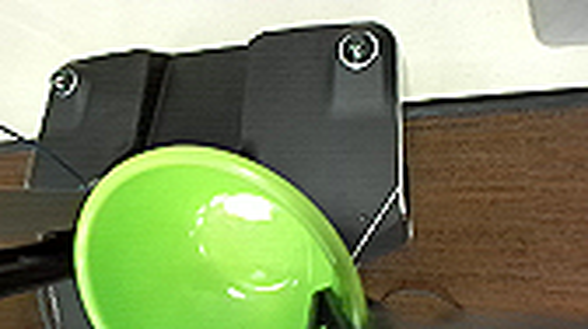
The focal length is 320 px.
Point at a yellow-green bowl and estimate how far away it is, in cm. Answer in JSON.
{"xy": [211, 246], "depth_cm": 16.7}
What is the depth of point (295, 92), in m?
0.47
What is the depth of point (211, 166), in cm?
12.9
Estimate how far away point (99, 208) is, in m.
0.14
